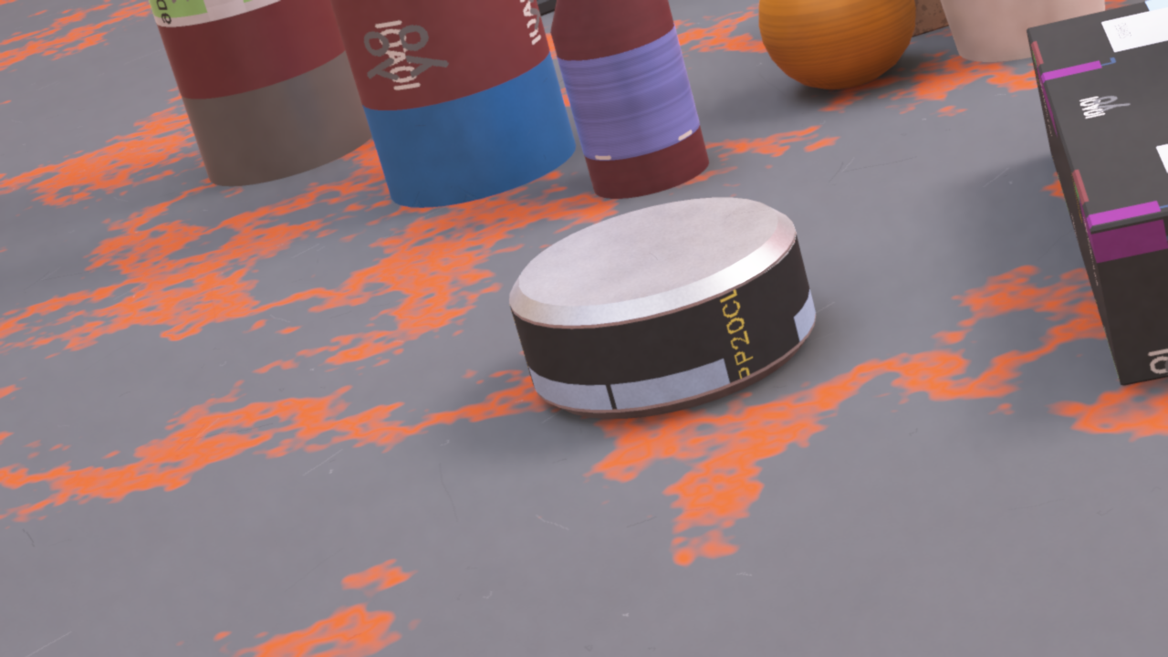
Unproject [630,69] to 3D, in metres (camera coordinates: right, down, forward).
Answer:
(0.017, -0.091, 0.813)

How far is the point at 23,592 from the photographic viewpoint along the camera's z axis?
0.644 metres

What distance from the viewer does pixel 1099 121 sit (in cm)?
63.9

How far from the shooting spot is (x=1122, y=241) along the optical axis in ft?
1.863

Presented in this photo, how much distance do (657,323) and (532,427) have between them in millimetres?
55

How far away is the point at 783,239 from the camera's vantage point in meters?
0.651

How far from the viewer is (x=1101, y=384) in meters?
0.587

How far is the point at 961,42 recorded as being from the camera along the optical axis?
2.882 ft

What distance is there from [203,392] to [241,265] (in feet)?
0.429

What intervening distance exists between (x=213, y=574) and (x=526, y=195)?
0.282 meters

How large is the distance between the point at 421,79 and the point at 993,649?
0.437 m

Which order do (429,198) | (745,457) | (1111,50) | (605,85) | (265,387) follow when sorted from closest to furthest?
(745,457) → (1111,50) → (265,387) → (605,85) → (429,198)

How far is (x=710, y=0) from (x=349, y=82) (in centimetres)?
18.6

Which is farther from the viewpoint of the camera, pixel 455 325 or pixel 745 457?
pixel 455 325

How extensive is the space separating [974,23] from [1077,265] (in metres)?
0.223

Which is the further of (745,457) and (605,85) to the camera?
(605,85)

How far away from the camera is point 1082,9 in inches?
33.82

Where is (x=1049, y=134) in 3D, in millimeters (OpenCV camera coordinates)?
(146, -61, 727)

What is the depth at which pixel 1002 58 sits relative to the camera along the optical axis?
86.6cm

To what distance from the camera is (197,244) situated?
0.923 metres

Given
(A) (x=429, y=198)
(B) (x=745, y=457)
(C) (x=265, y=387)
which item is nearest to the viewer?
(B) (x=745, y=457)

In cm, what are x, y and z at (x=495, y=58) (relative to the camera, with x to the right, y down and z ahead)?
(-3.3, -10.1, 86.5)

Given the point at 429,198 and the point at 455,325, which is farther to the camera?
the point at 429,198
